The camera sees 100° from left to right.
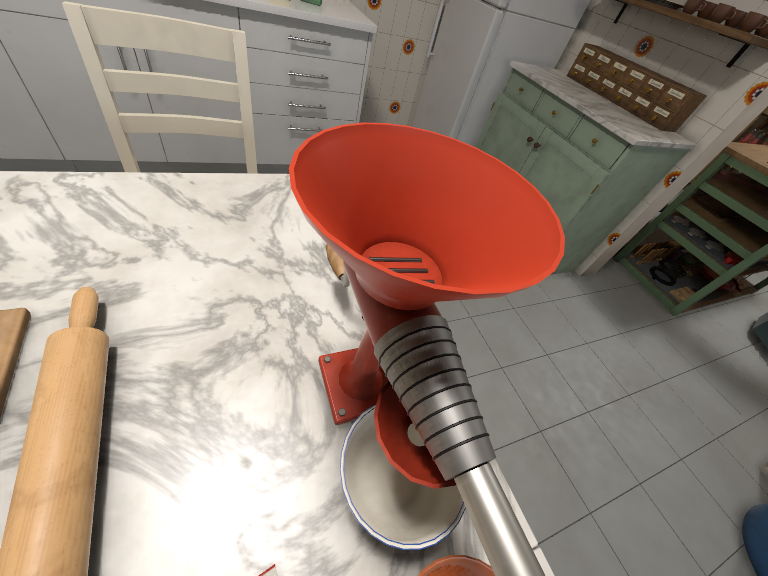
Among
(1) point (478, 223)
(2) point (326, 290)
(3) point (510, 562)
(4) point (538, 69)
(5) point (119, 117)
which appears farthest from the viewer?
(4) point (538, 69)

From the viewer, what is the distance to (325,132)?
24.6 centimetres

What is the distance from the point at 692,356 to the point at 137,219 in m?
2.642

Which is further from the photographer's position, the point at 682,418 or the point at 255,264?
the point at 682,418

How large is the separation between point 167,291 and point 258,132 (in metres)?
1.592

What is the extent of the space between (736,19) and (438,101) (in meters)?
1.443

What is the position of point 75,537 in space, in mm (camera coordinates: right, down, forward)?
(-264, 213, 274)

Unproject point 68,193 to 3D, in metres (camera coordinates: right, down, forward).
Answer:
(-0.569, -0.170, 0.578)

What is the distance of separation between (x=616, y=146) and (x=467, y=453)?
173.8 cm

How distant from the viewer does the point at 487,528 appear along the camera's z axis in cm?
19.9

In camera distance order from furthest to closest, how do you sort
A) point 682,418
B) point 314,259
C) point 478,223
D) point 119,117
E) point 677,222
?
point 677,222 > point 682,418 > point 119,117 > point 314,259 > point 478,223

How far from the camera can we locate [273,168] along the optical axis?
6.663 ft

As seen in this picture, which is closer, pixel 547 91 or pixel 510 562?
pixel 510 562

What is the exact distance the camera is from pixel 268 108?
1.704m

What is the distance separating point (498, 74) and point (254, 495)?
7.864 ft

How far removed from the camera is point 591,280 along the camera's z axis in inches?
84.40

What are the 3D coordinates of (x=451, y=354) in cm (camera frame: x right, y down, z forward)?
(5.3, 5.3, 25.3)

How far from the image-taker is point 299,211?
68.7 cm

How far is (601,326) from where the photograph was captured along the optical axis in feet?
6.122

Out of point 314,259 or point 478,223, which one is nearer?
point 478,223

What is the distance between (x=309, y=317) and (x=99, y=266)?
33.0 cm

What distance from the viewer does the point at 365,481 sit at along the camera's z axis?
38.2 cm

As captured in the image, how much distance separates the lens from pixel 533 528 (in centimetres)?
110.8
